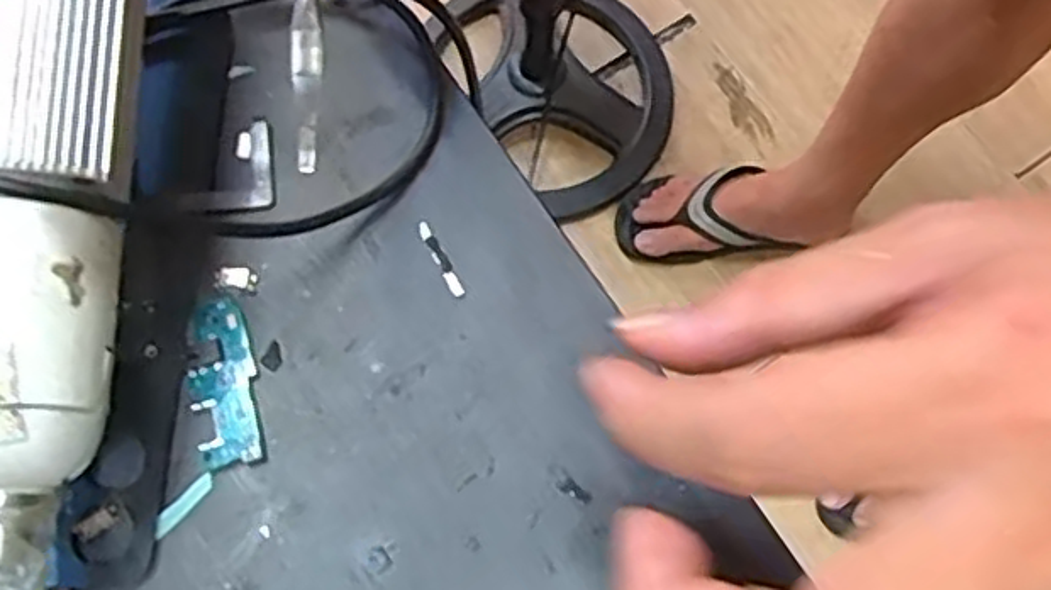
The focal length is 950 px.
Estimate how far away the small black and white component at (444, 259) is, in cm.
26.1
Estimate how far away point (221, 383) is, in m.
0.245
